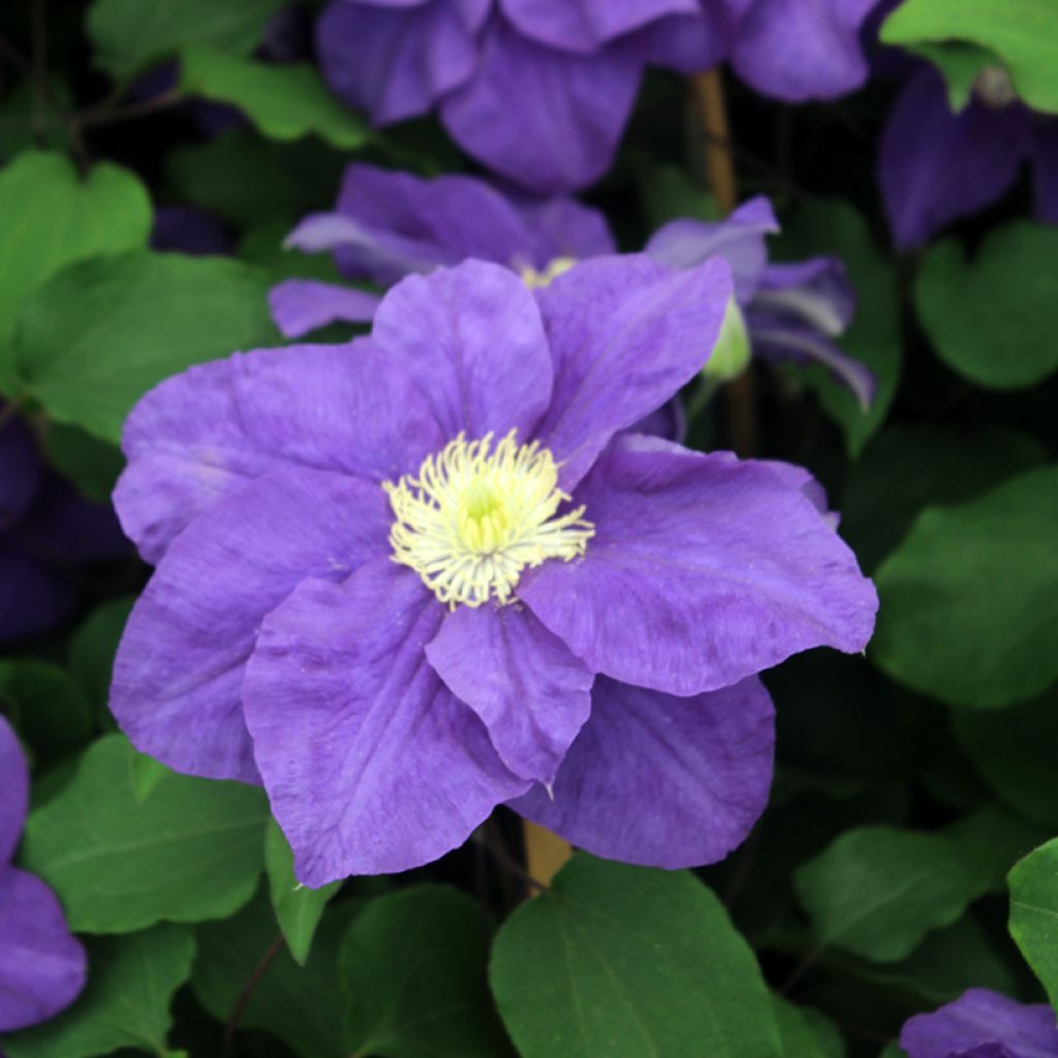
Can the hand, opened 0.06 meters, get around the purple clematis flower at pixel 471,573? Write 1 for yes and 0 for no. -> 0
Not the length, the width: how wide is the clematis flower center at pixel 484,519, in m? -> approximately 0.036 meters
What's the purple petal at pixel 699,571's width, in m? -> approximately 0.041 meters
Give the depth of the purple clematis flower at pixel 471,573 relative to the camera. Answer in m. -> approximately 0.411 meters
